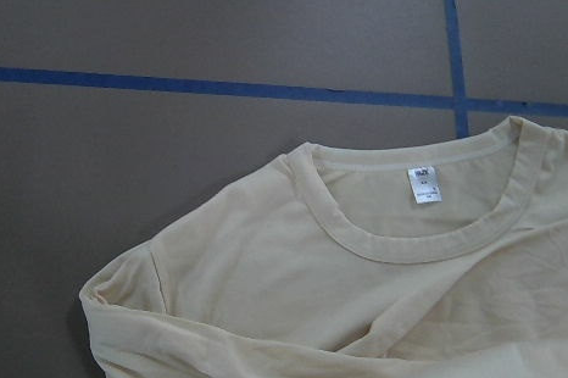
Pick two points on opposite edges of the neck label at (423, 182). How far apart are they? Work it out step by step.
Real size ≈ 2.5 cm
Endpoints: (420, 167), (428, 202)
Apparent size = √((428 − 420)² + (202 − 167)²) = 36 px
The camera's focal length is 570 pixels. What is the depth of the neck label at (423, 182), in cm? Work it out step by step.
Depth = focal length × real size / apparent size = 570 × 2.5 / 36 = 39.6 cm
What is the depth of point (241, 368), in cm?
35.1
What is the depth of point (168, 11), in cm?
41.4
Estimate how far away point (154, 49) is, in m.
0.41
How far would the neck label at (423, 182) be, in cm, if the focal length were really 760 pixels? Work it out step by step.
Depth = focal length × real size / apparent size = 760 × 2.5 / 36 = 52.8 cm
